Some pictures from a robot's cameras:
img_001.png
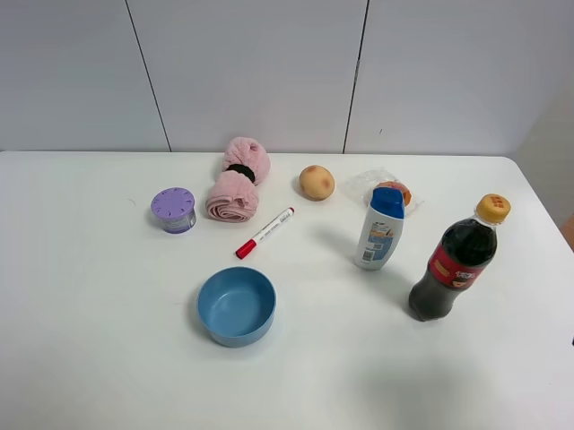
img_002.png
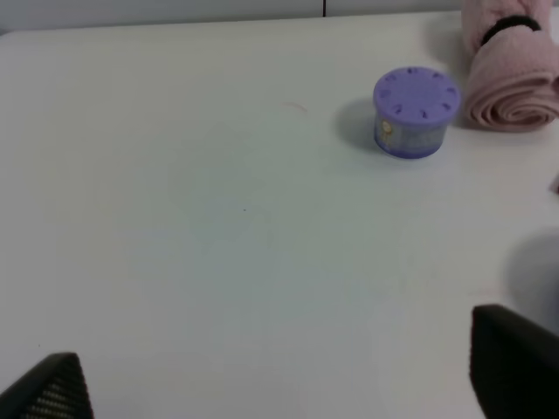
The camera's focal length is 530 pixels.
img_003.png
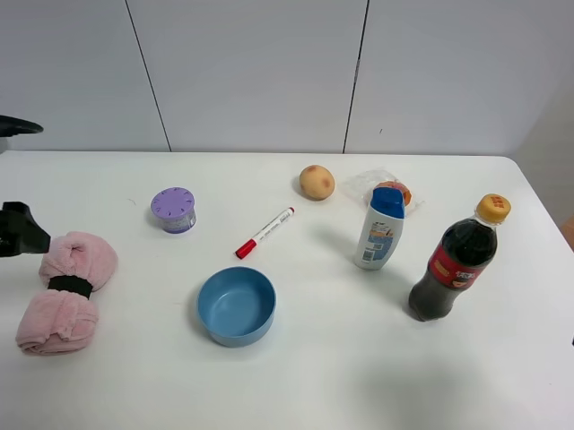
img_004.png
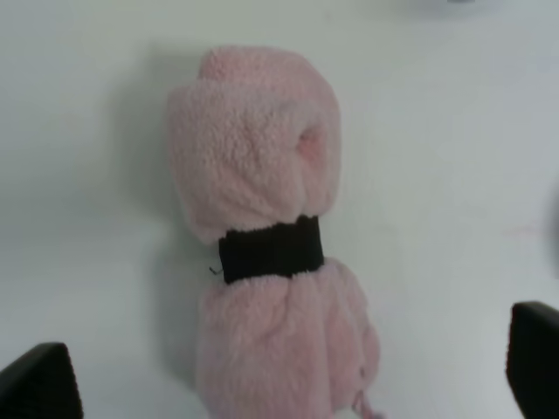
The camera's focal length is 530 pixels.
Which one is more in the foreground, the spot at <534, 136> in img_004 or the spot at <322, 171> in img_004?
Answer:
The spot at <322, 171> in img_004
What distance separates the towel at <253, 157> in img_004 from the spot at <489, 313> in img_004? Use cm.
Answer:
About 17.8 centimetres
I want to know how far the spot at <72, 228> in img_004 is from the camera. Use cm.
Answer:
About 30.1 centimetres
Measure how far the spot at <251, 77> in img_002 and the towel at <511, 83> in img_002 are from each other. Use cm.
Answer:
About 26.0 centimetres
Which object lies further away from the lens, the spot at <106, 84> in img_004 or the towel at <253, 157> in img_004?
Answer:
The spot at <106, 84> in img_004
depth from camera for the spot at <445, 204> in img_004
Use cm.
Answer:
About 31.4 centimetres
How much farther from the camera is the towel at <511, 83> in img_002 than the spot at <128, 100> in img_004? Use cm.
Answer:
14.7 centimetres
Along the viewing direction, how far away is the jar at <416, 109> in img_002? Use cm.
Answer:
About 45.3 centimetres
